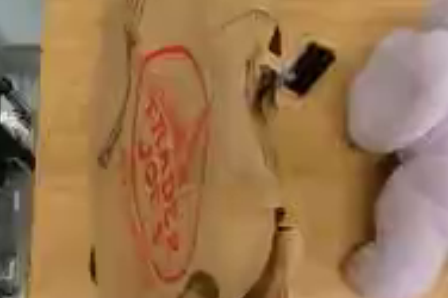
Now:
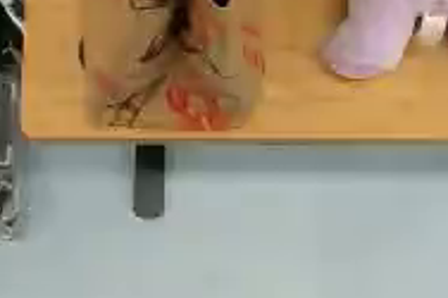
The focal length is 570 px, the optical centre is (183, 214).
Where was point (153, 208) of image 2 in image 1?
out of view
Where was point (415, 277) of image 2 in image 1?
out of view
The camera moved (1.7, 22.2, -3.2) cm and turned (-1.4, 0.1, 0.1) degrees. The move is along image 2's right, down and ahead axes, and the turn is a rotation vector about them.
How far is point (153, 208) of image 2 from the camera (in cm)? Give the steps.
Same point in image 1: out of view, so can't triangulate
Depth by eye ≈ 129.4 cm
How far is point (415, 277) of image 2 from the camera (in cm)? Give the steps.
Same point in image 1: out of view, so can't triangulate
Depth by eye ≈ 127.1 cm
